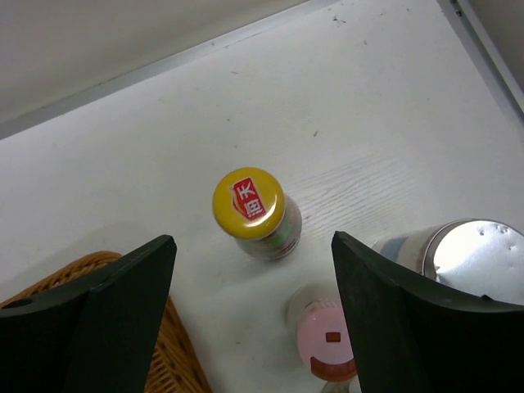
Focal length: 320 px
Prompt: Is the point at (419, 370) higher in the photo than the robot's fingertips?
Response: no

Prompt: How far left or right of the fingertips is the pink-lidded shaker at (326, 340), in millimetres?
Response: right by 45 millimetres

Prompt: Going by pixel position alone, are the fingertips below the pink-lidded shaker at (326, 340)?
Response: no

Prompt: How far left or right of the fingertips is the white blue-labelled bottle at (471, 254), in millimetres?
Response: right by 115 millimetres

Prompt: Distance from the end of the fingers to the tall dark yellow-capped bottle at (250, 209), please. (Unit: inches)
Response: 0.9 inches

